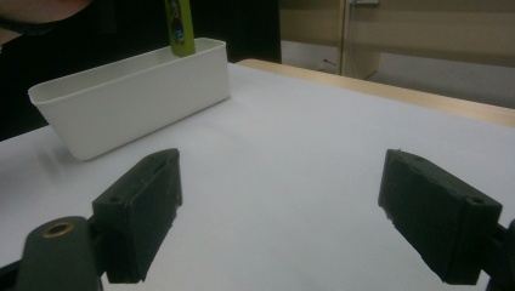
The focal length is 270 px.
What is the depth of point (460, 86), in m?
1.84
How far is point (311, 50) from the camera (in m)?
2.87
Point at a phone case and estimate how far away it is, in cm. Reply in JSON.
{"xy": [180, 28], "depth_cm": 39.6}
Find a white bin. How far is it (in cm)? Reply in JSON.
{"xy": [133, 91], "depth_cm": 35.8}
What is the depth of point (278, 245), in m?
0.22
